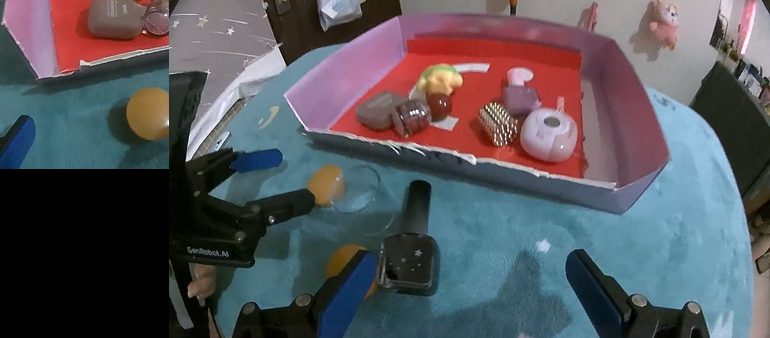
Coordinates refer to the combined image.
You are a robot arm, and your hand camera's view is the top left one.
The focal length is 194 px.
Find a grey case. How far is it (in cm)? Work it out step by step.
Position in the image: (113, 18)
Edge pixels: (87, 15), (144, 21)
Apparent size = sqrt((144 - 87)^2 + (21 - 15)^2) = 57 px
Physical size ≈ 5.0 cm
Depth = focal length * physical size / apparent size = 194 * 5.0 / 57 = 17.0 cm
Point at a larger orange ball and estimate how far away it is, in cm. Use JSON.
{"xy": [153, 114], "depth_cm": 12.4}
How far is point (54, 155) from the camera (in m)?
0.12
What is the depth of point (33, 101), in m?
0.14
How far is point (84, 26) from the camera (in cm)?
18.2
